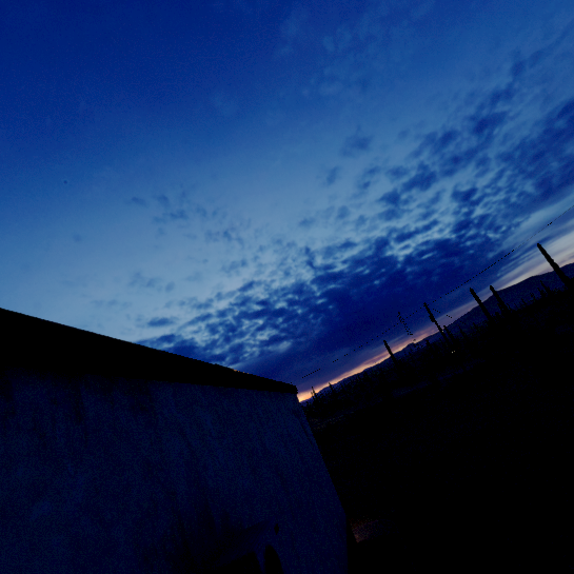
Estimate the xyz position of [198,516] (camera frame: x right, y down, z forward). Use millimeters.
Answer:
(-701, 1840, 2706)

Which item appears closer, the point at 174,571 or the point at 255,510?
the point at 174,571

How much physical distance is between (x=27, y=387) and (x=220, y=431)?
2496 mm

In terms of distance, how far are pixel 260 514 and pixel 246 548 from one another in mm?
1593

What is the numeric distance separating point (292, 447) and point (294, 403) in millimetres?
3137

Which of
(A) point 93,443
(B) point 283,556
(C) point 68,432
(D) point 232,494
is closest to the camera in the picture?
(C) point 68,432

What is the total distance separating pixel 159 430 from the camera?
2723 mm

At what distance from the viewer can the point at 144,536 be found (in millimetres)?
2066

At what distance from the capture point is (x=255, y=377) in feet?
21.1

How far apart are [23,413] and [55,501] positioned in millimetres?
443

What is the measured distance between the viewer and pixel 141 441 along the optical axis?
2.44 m

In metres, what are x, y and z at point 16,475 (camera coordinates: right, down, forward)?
(-1.18, 0.83, 1.51)

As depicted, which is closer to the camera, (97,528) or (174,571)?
(97,528)

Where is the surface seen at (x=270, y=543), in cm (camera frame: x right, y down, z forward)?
(-13, 207, 270)

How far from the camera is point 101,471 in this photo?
6.48 ft

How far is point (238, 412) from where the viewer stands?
483cm

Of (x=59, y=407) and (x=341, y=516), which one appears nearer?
(x=59, y=407)

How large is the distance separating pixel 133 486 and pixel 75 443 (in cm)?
52

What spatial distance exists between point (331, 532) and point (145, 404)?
265 inches

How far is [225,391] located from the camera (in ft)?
15.4

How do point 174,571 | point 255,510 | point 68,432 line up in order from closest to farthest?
point 68,432
point 174,571
point 255,510

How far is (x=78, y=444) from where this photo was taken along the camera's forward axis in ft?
6.24

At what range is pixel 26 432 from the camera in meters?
1.65
